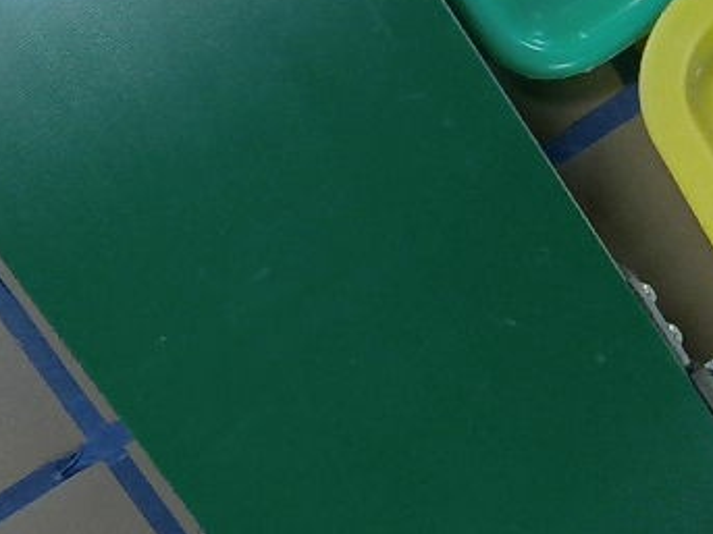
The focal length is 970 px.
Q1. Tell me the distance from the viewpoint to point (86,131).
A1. It's 28.3 cm away.

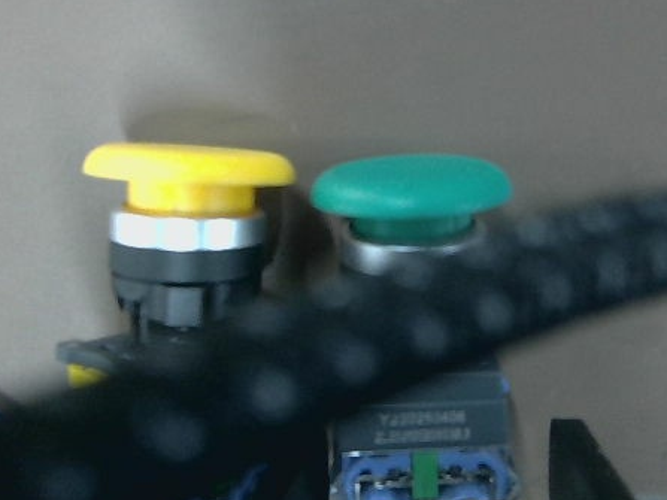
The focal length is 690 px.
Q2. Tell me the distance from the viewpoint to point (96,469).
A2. It's 12.3 cm away.

